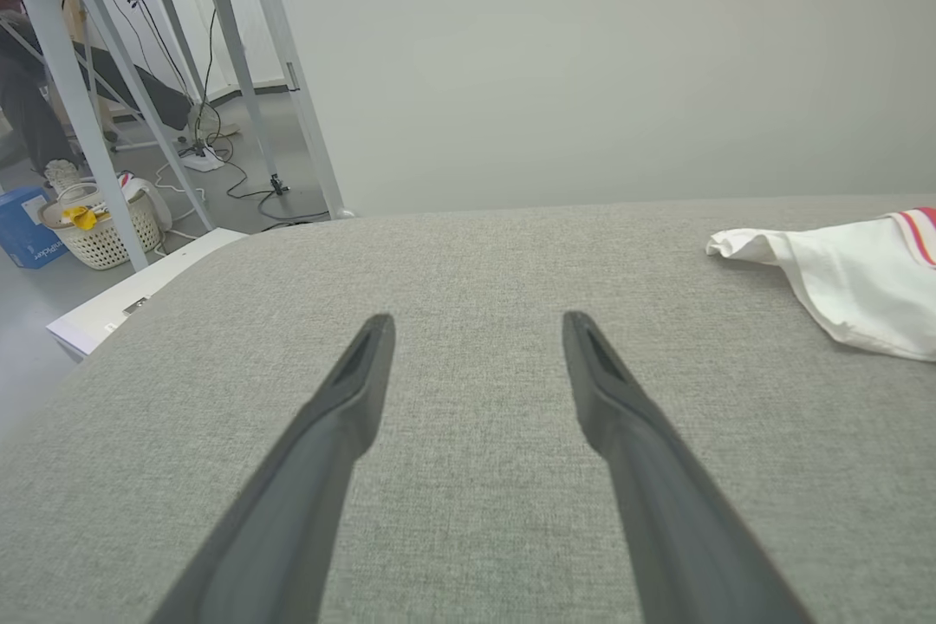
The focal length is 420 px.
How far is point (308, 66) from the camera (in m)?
0.500
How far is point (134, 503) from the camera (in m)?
0.171
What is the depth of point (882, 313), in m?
0.189
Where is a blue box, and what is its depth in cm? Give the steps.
Position in the image: (17, 228)
Edge pixels: (6, 192), (43, 266)
Span in pixels = sqrt((43 - 6)**2 + (266 - 192)**2) = 83 px
Actual span ~ 21.5 cm
Distance from the camera = focal length * actual span / span in pixels = 420 * 21.5 / 83 = 108.8 cm
